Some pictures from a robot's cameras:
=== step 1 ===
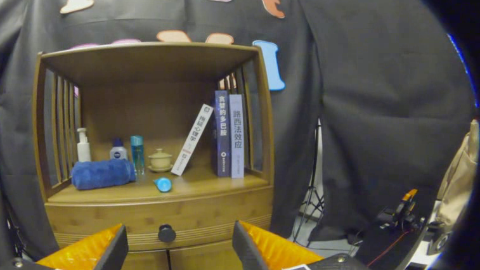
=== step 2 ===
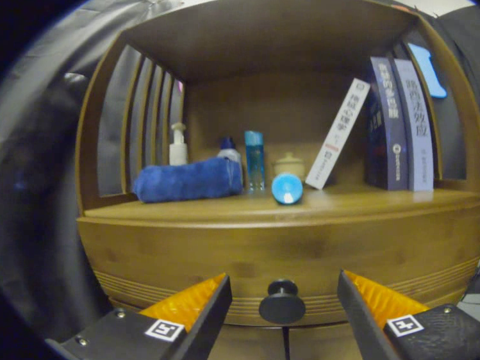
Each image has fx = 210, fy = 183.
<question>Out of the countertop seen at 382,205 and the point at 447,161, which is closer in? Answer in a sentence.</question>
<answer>For the countertop seen at 382,205 versus the point at 447,161, closer to the camera is the countertop seen at 382,205.</answer>
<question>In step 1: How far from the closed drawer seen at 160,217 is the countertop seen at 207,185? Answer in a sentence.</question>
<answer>The distance of the countertop seen at 207,185 from the closed drawer seen at 160,217 is about 15.2 centimetres.</answer>
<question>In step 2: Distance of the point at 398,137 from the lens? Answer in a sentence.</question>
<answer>The camera depth at the point at 398,137 is 25.0 centimetres.</answer>
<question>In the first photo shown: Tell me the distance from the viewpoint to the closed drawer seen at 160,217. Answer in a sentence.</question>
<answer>The closed drawer seen at 160,217 lies at roughly 37.7 centimetres from the camera.</answer>
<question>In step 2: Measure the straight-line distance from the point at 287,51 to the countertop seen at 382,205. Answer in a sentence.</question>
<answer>The Euclidean distance from the point at 287,51 to the countertop seen at 382,205 measures 46.6 centimetres.</answer>
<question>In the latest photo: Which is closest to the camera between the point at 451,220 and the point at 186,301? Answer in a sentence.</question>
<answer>Out of the point at 451,220 and the point at 186,301, closest to the camera is the point at 186,301.</answer>
